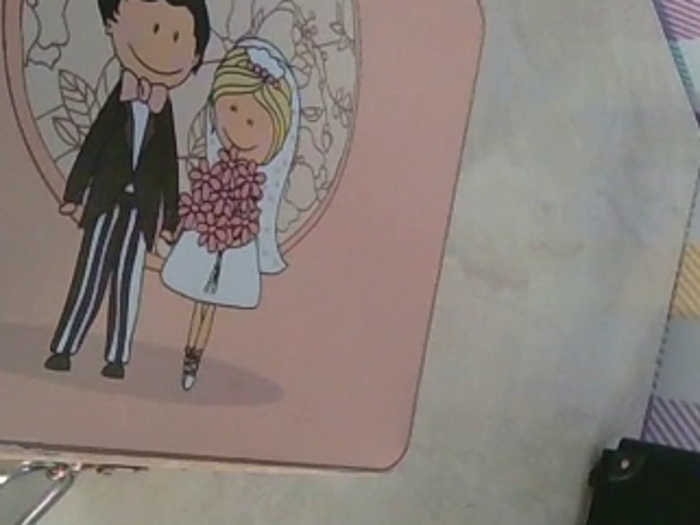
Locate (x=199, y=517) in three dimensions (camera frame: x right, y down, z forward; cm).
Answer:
(-5.9, 10.1, 34.0)

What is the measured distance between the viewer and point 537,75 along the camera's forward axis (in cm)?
55.3

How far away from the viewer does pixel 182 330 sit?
211 mm

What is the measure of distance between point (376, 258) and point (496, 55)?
274 millimetres

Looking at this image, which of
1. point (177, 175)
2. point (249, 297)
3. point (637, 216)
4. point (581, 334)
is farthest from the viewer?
point (637, 216)

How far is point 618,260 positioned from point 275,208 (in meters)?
0.527

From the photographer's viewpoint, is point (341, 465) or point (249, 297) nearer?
point (249, 297)

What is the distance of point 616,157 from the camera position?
680 mm

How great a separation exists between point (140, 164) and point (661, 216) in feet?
2.239

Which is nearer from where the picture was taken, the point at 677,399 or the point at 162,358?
the point at 162,358

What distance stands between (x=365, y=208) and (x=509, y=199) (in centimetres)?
28.5

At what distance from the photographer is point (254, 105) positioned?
22.4 centimetres

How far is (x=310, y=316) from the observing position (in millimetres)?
250

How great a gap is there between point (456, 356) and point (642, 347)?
0.348 metres

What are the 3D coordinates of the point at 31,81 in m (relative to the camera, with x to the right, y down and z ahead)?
(-0.064, -0.036, 0.173)

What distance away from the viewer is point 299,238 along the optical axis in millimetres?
243

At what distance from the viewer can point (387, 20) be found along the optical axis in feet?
0.878

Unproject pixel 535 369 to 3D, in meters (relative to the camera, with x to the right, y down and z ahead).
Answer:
(0.128, 0.074, 0.586)

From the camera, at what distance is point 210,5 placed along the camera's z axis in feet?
0.686

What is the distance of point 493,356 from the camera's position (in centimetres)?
53.5

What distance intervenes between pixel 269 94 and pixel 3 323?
9.3 centimetres

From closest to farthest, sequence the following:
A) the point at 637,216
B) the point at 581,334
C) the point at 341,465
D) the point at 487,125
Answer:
the point at 341,465, the point at 487,125, the point at 581,334, the point at 637,216

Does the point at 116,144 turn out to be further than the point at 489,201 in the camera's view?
No
